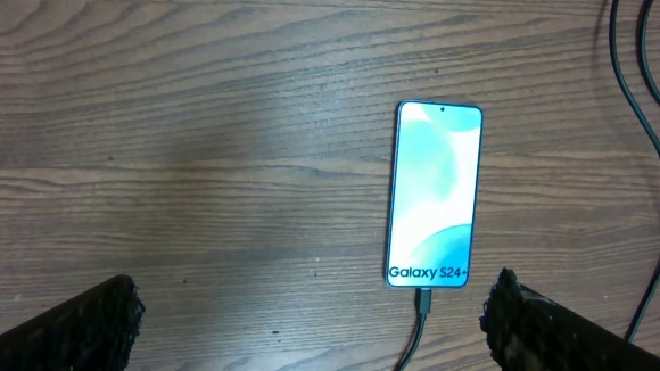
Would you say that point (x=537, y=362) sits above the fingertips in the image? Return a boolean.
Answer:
False.
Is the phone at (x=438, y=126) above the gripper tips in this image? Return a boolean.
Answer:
True.
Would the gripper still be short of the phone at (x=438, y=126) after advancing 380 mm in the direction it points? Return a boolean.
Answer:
false
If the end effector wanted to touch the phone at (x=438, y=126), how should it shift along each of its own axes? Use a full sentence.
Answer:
In the end effector's own frame, reaching the phone at (x=438, y=126) takes a move of 0.099 m right, 0.033 m down and 0.220 m forward.
